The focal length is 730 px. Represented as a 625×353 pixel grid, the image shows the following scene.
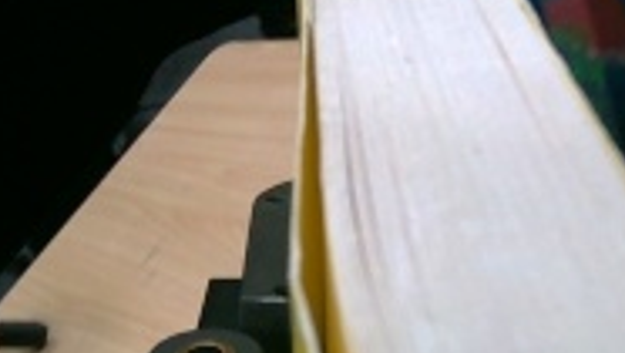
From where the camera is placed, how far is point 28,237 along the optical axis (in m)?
1.76

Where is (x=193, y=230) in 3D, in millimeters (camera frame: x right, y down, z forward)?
(-102, 46, 624)

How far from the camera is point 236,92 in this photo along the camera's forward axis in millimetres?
753

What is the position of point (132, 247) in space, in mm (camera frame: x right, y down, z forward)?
(-161, 63, 650)

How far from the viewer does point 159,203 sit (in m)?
0.68

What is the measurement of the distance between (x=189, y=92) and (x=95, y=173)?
3.937 feet

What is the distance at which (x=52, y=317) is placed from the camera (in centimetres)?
63.4

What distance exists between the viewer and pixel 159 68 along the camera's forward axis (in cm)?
204.0

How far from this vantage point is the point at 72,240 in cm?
70.3

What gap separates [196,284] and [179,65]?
5.240 ft

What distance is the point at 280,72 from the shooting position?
740 mm

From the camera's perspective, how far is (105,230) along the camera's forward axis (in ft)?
2.25

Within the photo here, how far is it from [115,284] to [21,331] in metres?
0.08

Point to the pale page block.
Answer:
[472, 206]
